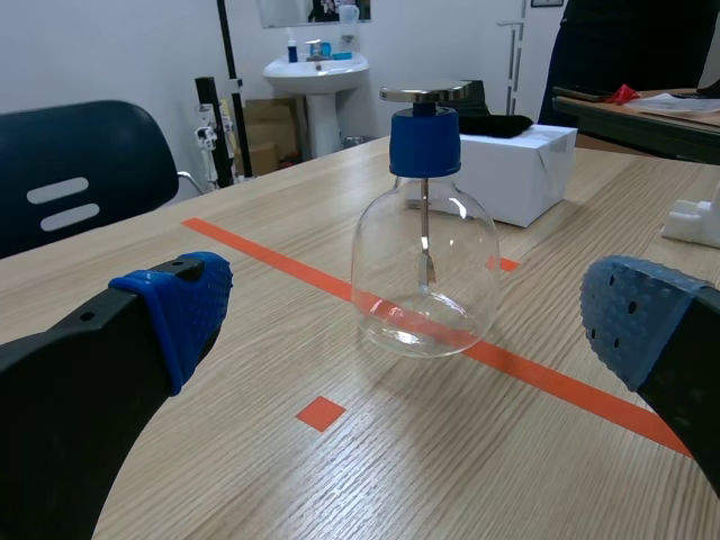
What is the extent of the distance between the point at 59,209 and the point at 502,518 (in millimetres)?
935

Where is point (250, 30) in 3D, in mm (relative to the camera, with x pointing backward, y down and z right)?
(-2267, -1279, -585)

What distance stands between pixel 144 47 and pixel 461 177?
172.2 cm

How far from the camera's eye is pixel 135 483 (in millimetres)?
205

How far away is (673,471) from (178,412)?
24.8 cm

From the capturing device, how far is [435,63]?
7.883ft

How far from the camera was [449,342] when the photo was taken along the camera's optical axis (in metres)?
0.259

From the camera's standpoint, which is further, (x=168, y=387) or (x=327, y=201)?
(x=327, y=201)

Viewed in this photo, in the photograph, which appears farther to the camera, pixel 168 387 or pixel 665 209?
pixel 665 209

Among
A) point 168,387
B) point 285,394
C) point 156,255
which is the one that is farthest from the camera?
point 156,255

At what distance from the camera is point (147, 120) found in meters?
0.901

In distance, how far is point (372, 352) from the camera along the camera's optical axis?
0.925ft

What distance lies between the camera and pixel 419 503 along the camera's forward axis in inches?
7.52

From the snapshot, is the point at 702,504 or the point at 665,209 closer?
the point at 702,504

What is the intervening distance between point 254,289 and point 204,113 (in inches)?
64.94

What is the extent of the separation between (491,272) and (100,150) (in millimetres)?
881

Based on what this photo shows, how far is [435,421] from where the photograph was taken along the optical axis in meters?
0.231

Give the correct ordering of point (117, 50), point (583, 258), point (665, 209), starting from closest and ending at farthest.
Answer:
point (583, 258) < point (665, 209) < point (117, 50)

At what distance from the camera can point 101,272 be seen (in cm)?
39.4

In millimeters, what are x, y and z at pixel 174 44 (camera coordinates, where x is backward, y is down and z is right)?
(-1757, -938, -756)

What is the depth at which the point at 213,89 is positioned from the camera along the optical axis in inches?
68.34

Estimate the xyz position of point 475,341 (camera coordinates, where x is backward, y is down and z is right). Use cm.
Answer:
(-27.0, 3.9, 6.8)

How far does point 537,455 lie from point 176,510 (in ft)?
0.549
